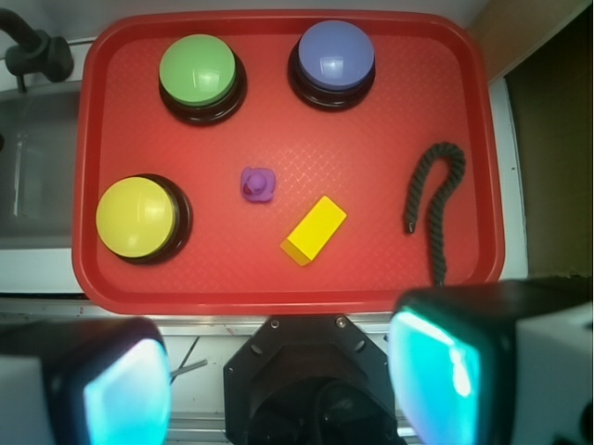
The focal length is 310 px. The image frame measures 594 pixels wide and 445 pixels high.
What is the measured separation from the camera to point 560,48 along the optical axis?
0.791 ft

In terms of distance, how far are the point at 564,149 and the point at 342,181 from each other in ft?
0.676

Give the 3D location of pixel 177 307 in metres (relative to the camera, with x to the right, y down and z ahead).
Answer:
(-0.094, 0.072, 0.273)

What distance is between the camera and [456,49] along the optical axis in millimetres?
306

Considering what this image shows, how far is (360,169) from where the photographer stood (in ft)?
0.972

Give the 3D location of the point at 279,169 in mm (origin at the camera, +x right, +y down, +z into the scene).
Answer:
(-2, -56, 295)

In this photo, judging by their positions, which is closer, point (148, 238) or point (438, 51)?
point (148, 238)

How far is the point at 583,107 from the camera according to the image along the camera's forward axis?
22.8 centimetres

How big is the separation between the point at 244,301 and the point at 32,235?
0.228 metres

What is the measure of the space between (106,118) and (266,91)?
16.2 cm

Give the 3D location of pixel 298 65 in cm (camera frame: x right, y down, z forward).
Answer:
(1.5, -15.0, 27.9)

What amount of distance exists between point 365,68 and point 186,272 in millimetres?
248

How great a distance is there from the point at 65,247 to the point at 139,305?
103mm

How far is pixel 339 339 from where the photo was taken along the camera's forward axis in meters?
0.267

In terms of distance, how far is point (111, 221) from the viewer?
9.92 inches

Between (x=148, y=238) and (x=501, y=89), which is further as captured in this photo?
(x=501, y=89)

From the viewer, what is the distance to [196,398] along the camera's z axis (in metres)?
0.285

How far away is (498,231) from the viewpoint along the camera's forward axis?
0.279 m

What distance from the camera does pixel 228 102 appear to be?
0.285m

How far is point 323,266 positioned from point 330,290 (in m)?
0.024
